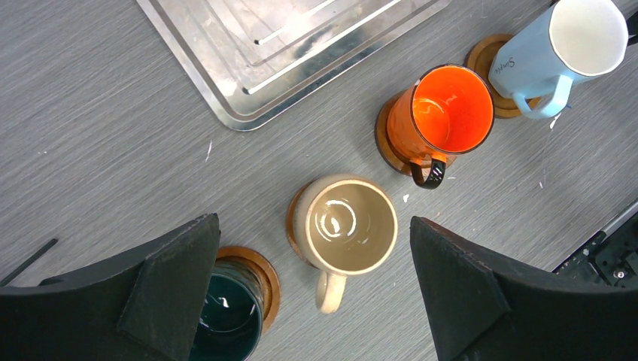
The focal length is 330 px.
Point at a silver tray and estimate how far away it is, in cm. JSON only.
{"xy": [259, 50], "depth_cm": 39.0}
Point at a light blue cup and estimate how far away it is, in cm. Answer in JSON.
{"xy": [568, 49], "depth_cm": 30.4}
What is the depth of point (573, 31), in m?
0.306
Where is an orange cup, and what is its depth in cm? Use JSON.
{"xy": [442, 113], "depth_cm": 39.7}
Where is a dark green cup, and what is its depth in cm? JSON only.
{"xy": [231, 319], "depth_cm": 35.5}
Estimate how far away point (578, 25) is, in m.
0.307
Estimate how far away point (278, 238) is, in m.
0.380
